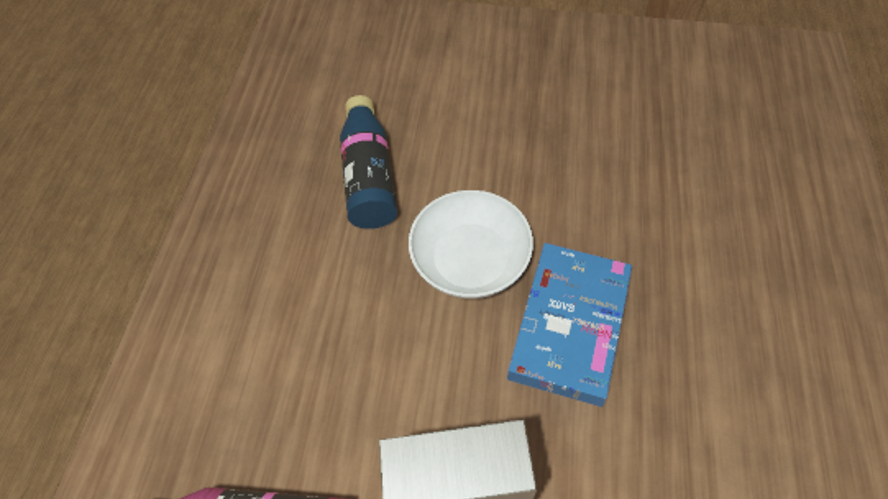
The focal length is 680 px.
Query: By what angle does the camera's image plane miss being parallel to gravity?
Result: 59 deg.
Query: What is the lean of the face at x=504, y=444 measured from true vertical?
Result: 90 deg.
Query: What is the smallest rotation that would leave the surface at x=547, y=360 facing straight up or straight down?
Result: 0 deg.
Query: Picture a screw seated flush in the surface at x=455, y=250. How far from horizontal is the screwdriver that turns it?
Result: 90 deg.
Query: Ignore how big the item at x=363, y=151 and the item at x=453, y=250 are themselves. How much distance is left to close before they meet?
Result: 2 cm.
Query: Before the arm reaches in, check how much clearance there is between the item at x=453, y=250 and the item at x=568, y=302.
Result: 1 cm.
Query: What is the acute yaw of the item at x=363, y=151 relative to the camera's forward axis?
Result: 6 deg.
